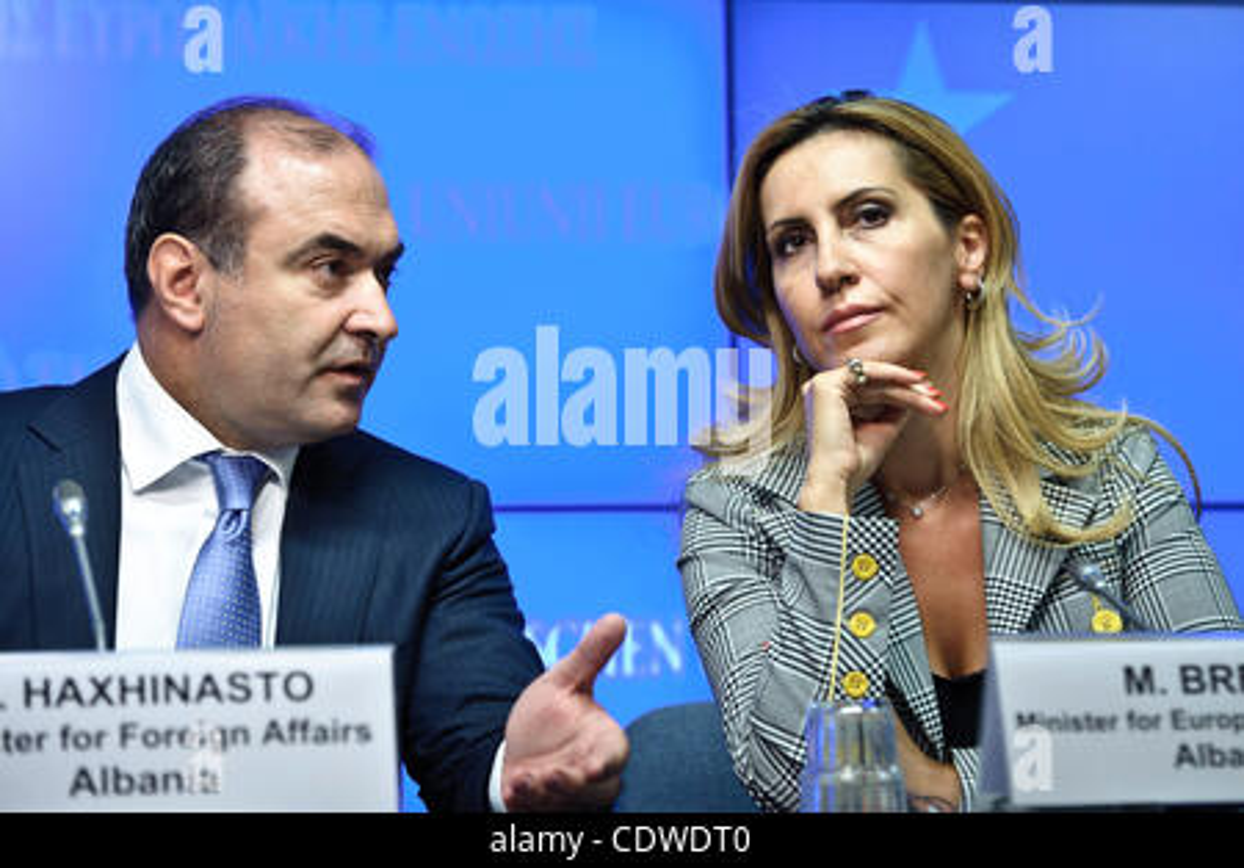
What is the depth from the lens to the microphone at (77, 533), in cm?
275.5
